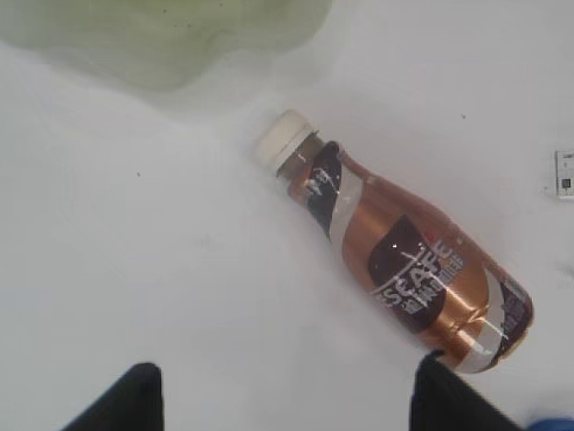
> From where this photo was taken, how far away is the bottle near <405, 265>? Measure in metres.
0.278 m
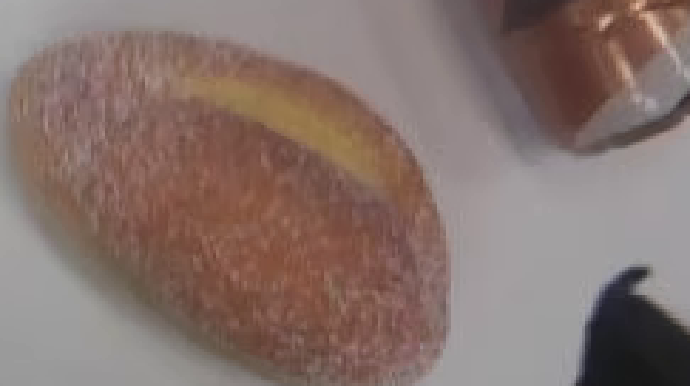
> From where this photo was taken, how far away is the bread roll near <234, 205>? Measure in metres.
0.281 m
